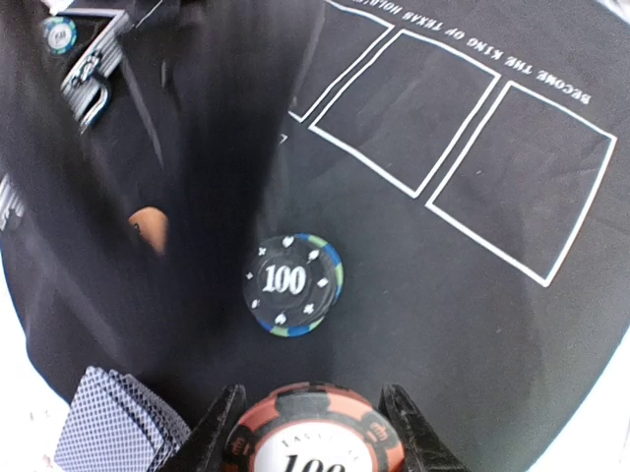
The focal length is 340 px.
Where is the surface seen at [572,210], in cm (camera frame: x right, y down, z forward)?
(12.6, -1.0, 12.9)

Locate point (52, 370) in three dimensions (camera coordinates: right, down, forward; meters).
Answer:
(-0.183, 0.098, 0.175)

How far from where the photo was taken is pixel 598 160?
5.06 inches

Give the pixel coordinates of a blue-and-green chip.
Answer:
(333,273)

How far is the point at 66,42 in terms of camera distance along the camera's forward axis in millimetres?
252

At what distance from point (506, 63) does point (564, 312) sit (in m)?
0.144

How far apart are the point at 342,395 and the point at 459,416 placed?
100 mm

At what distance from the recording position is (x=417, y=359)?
5.48 inches

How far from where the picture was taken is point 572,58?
0.147m

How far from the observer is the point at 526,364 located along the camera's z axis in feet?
0.394

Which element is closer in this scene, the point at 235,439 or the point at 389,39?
the point at 235,439

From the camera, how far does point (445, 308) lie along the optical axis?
5.58 inches

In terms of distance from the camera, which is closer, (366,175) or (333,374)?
(333,374)

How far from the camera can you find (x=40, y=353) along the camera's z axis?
0.179 m

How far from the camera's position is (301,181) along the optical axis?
6.85 inches

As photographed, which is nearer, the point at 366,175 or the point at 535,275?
the point at 535,275

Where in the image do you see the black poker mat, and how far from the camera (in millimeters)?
[492, 324], 132 millimeters

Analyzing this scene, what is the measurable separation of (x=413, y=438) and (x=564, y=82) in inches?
7.95

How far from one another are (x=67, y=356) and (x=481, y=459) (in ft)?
0.826
